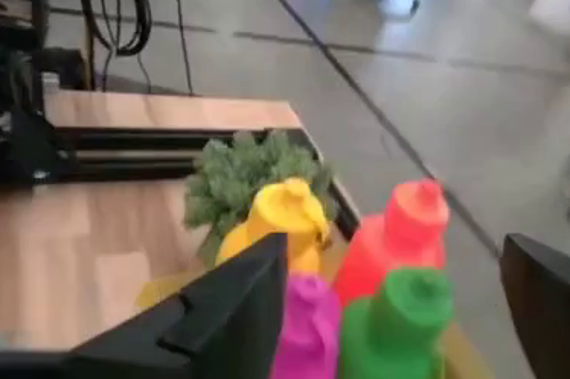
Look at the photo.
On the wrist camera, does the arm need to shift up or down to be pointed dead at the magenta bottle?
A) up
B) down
B) down
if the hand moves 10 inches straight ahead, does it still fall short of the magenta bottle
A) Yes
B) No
B) No
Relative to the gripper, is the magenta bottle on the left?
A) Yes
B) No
A) Yes
